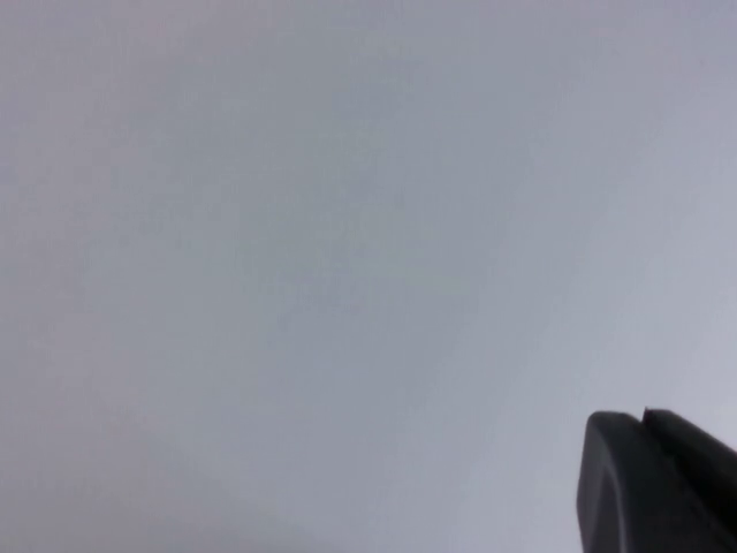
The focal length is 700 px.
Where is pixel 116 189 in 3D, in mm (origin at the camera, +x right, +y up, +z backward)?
(-132, 49, -366)

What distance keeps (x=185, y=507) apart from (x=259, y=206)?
0.184 metres

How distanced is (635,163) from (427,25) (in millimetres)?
135

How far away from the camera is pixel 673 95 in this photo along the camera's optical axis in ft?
1.235

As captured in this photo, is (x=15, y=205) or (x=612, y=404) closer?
(x=15, y=205)

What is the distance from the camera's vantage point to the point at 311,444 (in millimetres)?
410

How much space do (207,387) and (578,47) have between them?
10.69 inches

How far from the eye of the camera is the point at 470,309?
39.7cm

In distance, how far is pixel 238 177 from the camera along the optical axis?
370 millimetres

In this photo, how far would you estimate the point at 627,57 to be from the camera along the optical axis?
14.55 inches

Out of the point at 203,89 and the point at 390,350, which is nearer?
the point at 203,89

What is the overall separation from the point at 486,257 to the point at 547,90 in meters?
0.094

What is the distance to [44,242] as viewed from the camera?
14.55 inches

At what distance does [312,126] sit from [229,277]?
0.093m

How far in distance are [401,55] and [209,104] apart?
0.101 meters

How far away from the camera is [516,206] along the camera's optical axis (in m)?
0.384

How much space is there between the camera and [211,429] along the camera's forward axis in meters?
0.403

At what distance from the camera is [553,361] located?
0.409m

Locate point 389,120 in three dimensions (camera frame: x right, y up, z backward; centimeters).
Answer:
(1.0, 8.6, -36.8)

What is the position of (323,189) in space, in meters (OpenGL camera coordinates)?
(-0.026, 0.050, -0.374)
